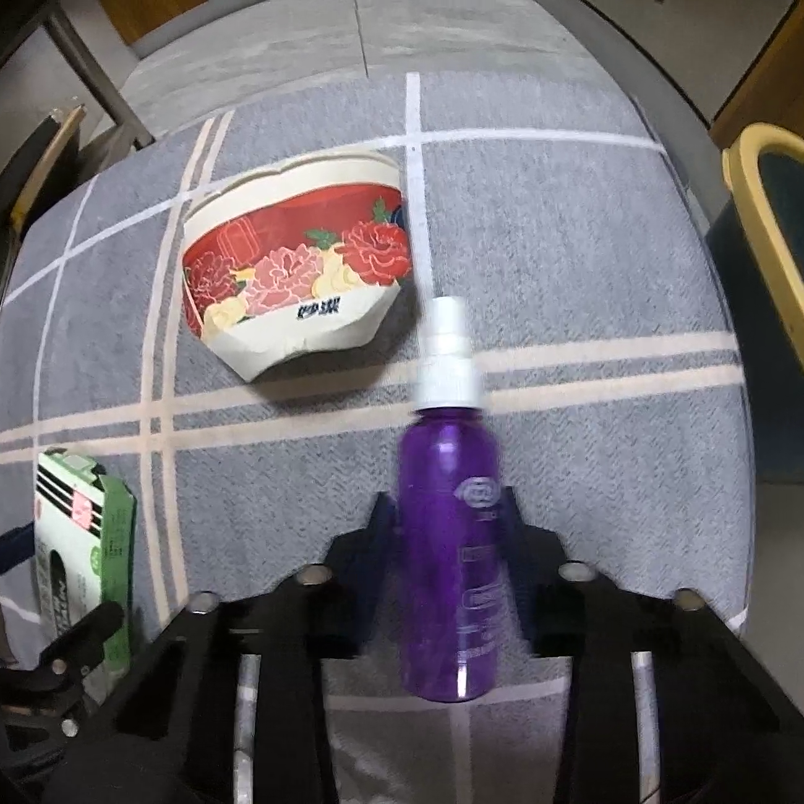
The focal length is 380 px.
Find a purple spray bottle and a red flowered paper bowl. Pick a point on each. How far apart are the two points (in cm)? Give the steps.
Purple spray bottle: at (448, 456), depth ≈ 10.3 cm
Red flowered paper bowl: at (297, 258), depth ≈ 11.0 cm
Offset across the image ≈ 7.9 cm
Depth offset = 11.0 − 10.3 = 0.7 cm
Total distance = √(offset across the image² + depth offset²) = √(7.9² + 0.7²) = 7.9 cm
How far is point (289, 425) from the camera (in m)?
0.132
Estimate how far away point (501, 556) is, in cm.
10.1
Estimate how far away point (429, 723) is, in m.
0.113
